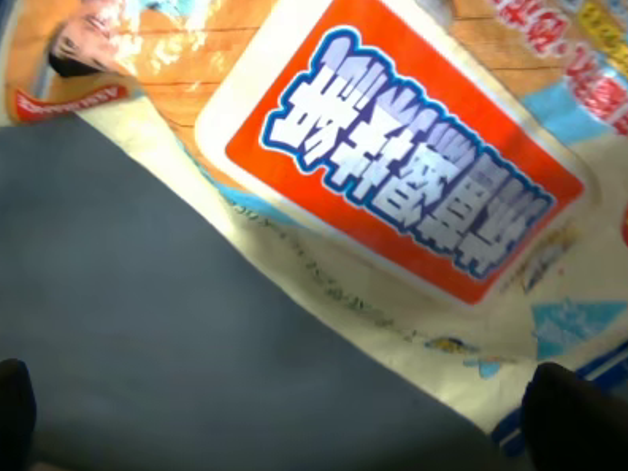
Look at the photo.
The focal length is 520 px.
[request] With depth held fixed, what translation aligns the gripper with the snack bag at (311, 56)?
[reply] Right by 8 millimeters and up by 55 millimeters
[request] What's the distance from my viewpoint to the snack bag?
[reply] 99 millimeters
